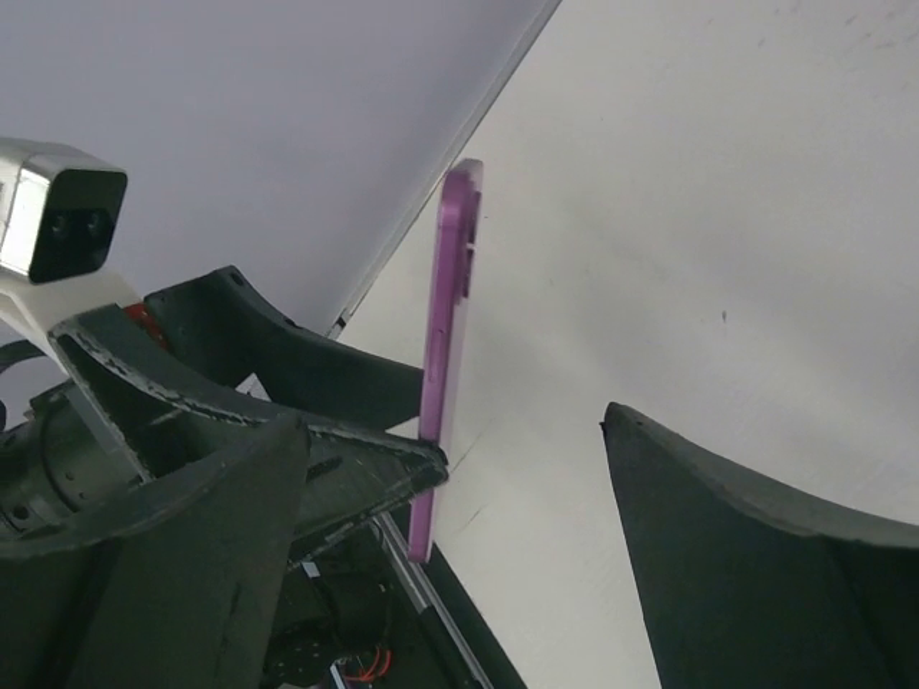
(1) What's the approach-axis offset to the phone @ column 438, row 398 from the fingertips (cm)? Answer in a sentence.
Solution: The remaining forward travel before the fingers are even with the phone @ column 438, row 398 is 2 centimeters.
